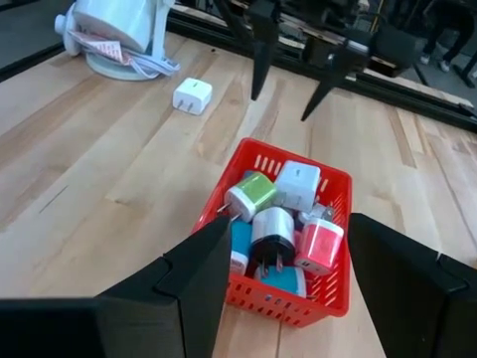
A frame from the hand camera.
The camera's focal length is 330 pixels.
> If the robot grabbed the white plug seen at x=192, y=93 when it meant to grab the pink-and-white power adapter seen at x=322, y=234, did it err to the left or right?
left
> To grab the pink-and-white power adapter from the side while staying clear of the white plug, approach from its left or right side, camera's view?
right
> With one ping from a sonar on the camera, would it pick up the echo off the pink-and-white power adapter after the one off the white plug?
no
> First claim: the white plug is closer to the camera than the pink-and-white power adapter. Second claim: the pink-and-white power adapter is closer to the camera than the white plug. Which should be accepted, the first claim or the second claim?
the second claim
